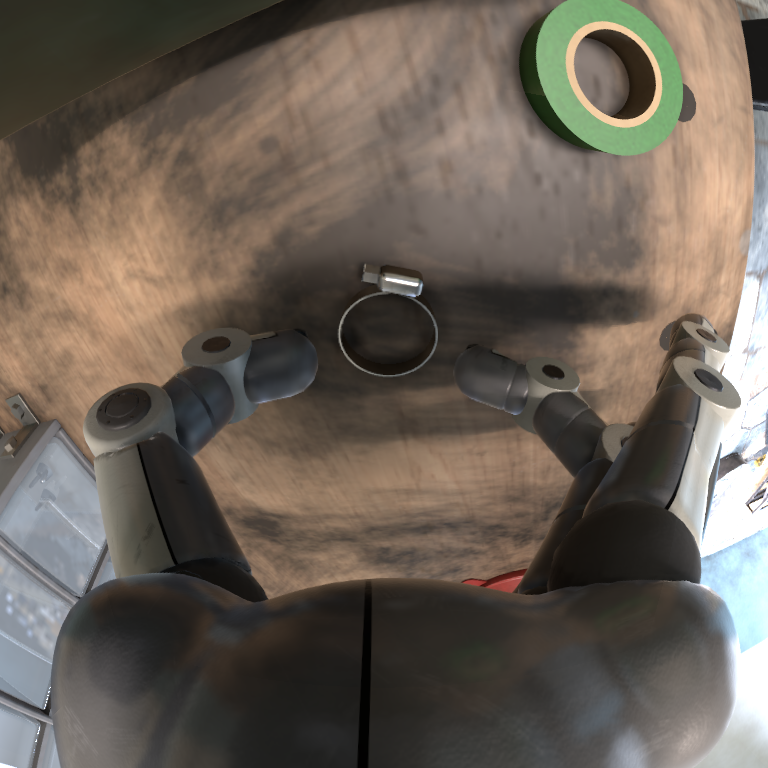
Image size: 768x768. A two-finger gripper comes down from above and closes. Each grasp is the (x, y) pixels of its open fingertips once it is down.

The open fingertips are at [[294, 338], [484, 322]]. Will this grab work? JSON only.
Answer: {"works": true}

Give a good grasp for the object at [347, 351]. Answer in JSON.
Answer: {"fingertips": [[318, 380], [484, 327]]}

